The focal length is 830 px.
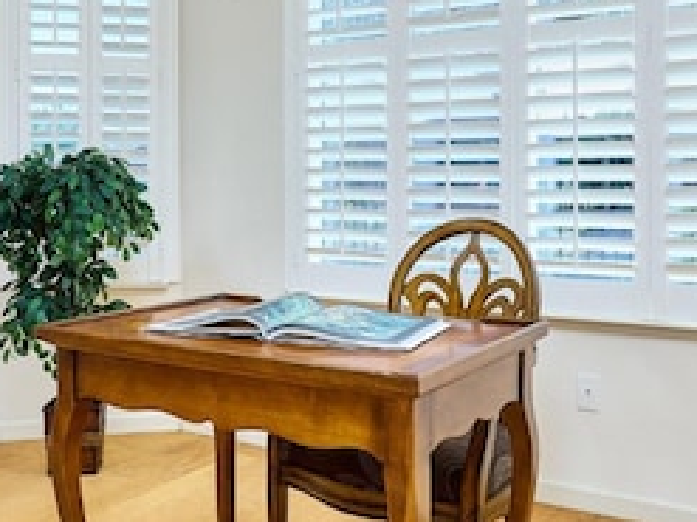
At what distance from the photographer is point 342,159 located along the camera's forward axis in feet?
10.7

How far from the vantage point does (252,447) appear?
359 centimetres

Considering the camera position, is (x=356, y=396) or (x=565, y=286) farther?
(x=565, y=286)

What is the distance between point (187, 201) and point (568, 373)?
1821 mm

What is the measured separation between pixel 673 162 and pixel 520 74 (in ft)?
1.93

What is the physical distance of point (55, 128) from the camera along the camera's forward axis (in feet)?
11.7

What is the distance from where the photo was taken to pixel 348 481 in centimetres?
193

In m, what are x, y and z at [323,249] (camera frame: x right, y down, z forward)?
(-0.10, -0.06, 3.33)

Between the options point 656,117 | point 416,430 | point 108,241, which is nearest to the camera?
point 416,430

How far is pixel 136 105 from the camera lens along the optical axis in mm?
3631

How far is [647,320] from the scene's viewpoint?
104 inches

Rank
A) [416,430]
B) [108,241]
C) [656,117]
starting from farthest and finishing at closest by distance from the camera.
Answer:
[108,241]
[656,117]
[416,430]

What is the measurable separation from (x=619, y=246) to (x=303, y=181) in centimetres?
130

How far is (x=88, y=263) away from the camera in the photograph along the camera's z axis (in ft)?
10.2

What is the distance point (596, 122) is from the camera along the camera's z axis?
2670 millimetres

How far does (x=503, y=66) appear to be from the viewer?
2835 mm

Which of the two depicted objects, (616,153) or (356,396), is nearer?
(356,396)

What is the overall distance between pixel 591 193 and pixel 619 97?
32 cm

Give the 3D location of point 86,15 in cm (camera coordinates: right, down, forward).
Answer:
(-113, -107, 352)

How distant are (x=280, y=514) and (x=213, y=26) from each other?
7.21ft

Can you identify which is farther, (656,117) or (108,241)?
(108,241)

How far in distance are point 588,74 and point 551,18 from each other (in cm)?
23

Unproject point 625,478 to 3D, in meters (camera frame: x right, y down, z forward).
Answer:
(0.89, 0.69, 2.77)
